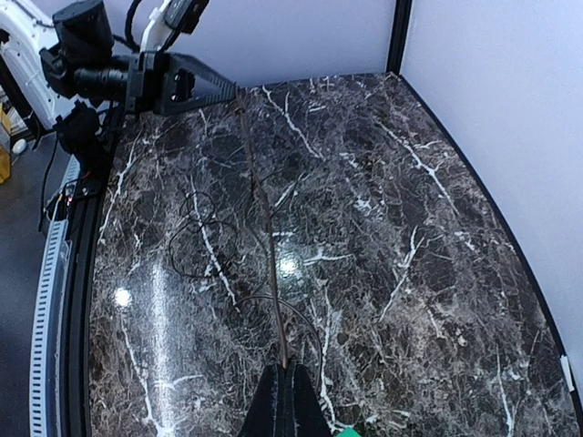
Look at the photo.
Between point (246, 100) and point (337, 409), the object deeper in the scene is point (246, 100).
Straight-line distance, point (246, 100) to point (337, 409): 0.629 m.
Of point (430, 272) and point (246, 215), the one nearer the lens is point (430, 272).
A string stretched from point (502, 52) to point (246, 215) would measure 0.531 m.
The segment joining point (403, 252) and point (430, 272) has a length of 0.052 m.
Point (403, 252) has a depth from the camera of 0.445 m.
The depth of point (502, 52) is 0.394 m.
